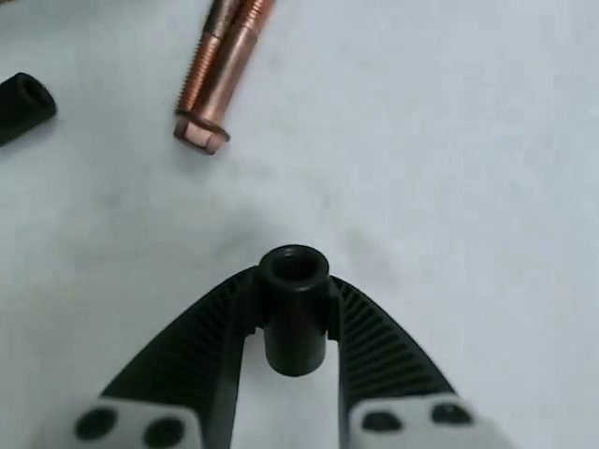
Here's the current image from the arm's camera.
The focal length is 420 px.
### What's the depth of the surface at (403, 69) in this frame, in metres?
The surface at (403, 69) sits about 0.149 m away.

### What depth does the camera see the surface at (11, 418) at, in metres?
That's 0.165 m.

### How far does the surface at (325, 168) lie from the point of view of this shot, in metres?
0.152 m or so.

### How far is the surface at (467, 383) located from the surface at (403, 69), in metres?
Roughly 0.111 m in a straight line.

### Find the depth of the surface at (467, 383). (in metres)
Looks like 0.144 m.

